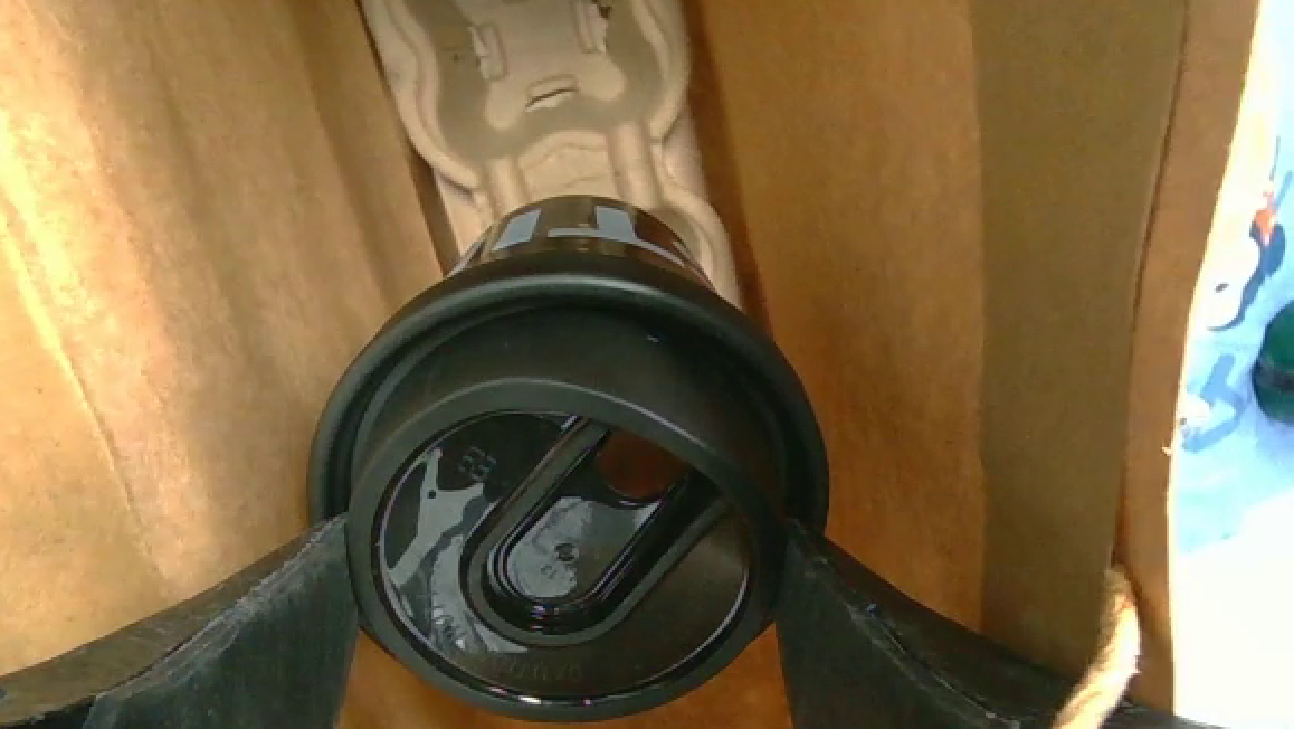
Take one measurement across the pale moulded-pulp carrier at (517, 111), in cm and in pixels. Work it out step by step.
True size ≈ 8.6 cm
Edges: (408, 134), (686, 78)
Apparent size = √((686 − 408)² + (134 − 78)²) = 284 px
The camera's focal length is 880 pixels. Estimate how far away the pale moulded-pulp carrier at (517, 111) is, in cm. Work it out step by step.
Depth = focal length × true size ÷ apparent size = 880 × 8.6 ÷ 284 = 26.6 cm
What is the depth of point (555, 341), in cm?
12.8
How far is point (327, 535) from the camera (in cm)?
13.3
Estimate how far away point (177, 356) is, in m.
0.148
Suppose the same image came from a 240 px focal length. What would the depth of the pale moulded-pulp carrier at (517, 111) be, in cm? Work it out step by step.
Depth = focal length × true size ÷ apparent size = 240 × 8.6 ÷ 284 = 7.3 cm
